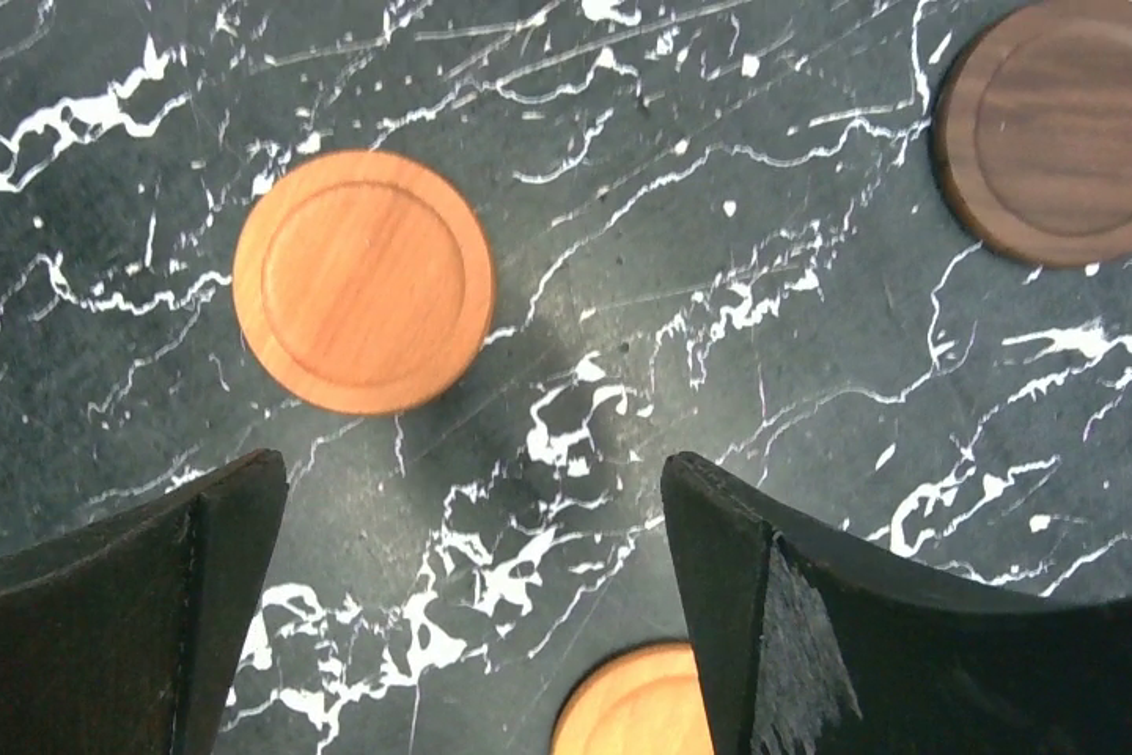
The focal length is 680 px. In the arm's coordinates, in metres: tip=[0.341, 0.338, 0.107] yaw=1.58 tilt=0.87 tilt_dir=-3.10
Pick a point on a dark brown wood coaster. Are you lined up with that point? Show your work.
Dark brown wood coaster: at (1051, 118)
Where the gripper would land if lowered straight down: (489, 432)
Error right in the image ≈ 0.188 m
Error up in the image ≈ 0.104 m
Image right, in the arm's axes = (cos(yaw), sin(yaw)) = (cos(1.58), sin(1.58)) = (-0.009, 1.000)
Image up, in the arm's axes = (-sin(yaw), cos(yaw)) = (-1.000, -0.009)
Move = error right × image right + error up × image up = 0.188 × (-0.009, 1.000) + 0.104 × (-1.000, -0.009) = (-0.106, 0.187) m
Target = tip + move = (0.341, 0.338) + (-0.106, 0.187) = (0.235, 0.525) m
Length of the move = √((-0.106)² + 0.187²) = 0.215 m
Lined up (within 0.02 m)? 0.215 ≥ 0.02, so no
